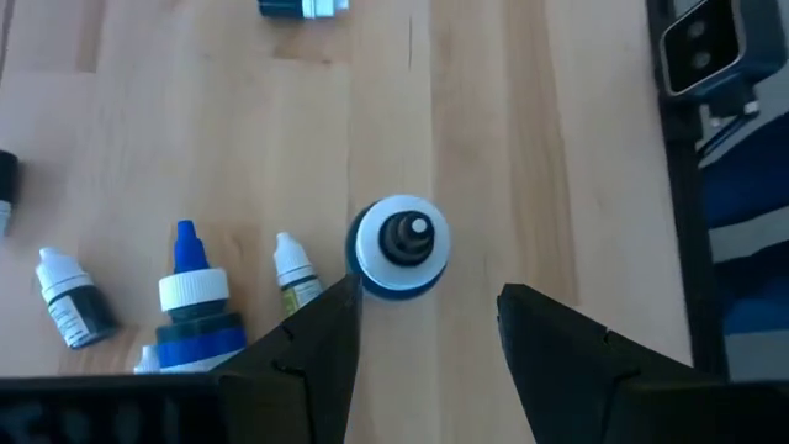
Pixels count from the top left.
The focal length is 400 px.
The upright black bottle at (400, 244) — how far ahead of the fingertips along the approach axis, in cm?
Approx. 0.6 cm.

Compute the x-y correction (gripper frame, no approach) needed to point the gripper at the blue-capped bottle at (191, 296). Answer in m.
Left 0.096 m and down 0.029 m.

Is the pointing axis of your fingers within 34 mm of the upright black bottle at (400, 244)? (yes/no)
Yes.

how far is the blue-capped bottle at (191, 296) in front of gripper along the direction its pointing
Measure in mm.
Approx. 49 mm.

